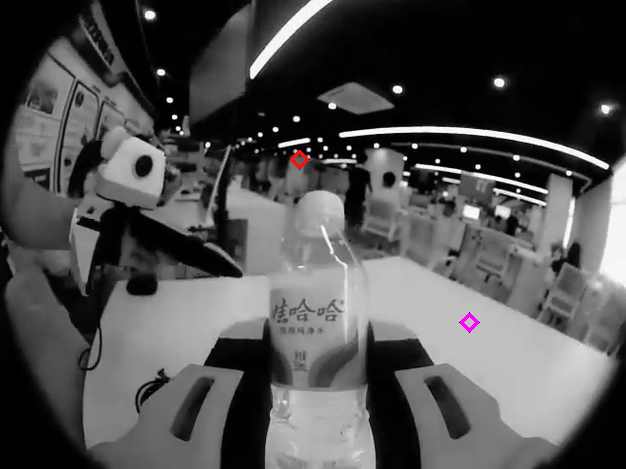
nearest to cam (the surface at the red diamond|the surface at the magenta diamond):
the surface at the magenta diamond
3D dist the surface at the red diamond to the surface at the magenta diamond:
5.2 m
